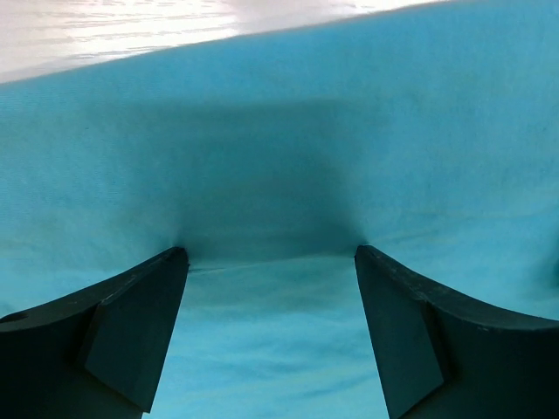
Q1. Tell me the distance between the camera and the surface at [65, 102]. Reply in plain English.
A1. Roughly 11.5cm.

Q2. Can you tell if the surface at [300, 201] is more than 23cm away from the camera?
A2. no

Q3. Work out how far the surface at [273, 266] is from the surface at [65, 102]. Reply in plain English.
A3. 10.2cm

Q4. What distance is the surface at [4, 327] from the camera at? Reply in plain English.
A4. That's 6.3cm.

Q5. how about the surface at [273, 266], is it farther than 8cm from the camera
A5. yes

Q6. depth from camera for the surface at [284, 372]
Reply in plain English.
A6. I'd say 19.7cm.

